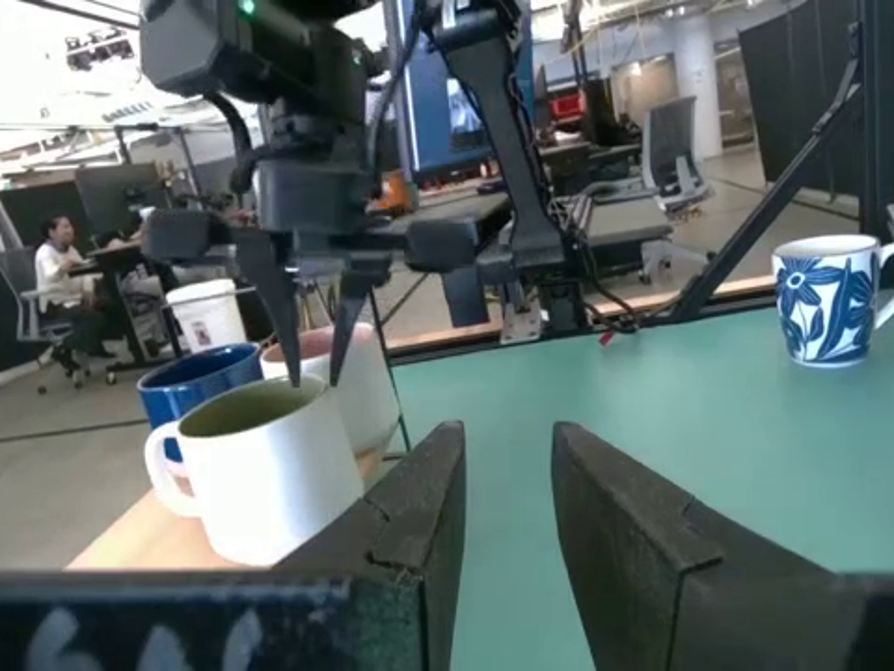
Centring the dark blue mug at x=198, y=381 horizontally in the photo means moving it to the right.
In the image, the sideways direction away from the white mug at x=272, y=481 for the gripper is right.
